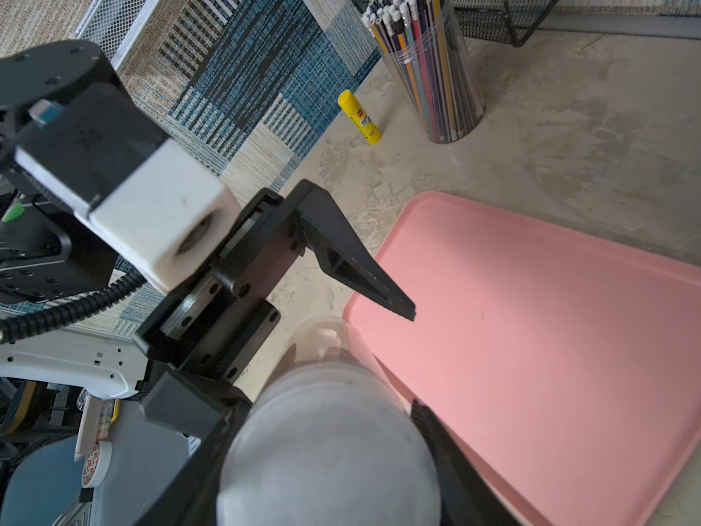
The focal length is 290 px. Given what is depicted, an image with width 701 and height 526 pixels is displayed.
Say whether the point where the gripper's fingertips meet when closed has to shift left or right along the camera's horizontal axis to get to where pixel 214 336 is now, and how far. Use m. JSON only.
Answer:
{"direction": "left", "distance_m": 0.067}

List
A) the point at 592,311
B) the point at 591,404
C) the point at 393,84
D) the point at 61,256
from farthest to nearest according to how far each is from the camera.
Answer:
the point at 393,84, the point at 592,311, the point at 591,404, the point at 61,256

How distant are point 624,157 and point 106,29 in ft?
2.281

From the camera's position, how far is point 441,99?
1.250 feet

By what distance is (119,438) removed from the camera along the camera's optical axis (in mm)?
683

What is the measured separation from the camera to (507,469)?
0.880 feet

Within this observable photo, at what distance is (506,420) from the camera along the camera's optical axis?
28.1 centimetres

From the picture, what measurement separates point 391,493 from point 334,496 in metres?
0.014

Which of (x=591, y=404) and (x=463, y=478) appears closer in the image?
(x=463, y=478)

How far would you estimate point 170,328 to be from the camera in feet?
0.465

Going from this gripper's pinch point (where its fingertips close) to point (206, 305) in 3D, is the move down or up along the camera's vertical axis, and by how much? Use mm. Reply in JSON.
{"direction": "up", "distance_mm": 29}

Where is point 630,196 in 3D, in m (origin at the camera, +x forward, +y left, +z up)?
(0.295, -0.257, 0.058)

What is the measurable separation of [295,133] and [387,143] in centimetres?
27.9

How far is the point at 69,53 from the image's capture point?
12.8 centimetres

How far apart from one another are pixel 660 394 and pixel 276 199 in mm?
304

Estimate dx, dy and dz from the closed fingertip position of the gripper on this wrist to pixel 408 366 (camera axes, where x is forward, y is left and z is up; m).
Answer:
(0.253, -0.073, -0.061)

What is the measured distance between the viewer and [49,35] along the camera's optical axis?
0.415m

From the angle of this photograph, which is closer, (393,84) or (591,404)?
(591,404)

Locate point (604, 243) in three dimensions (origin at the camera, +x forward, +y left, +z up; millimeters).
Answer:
(283, -225, 16)

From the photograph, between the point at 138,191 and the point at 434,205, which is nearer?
the point at 138,191

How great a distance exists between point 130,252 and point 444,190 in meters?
0.392

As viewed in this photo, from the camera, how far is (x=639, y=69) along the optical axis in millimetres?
332

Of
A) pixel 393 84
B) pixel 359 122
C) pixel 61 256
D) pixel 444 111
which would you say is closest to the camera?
pixel 61 256

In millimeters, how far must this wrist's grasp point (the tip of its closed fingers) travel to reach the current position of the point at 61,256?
134

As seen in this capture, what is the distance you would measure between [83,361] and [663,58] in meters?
0.744

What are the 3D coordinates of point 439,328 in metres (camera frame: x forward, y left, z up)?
(0.345, -0.099, -0.069)

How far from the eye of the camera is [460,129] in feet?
1.369
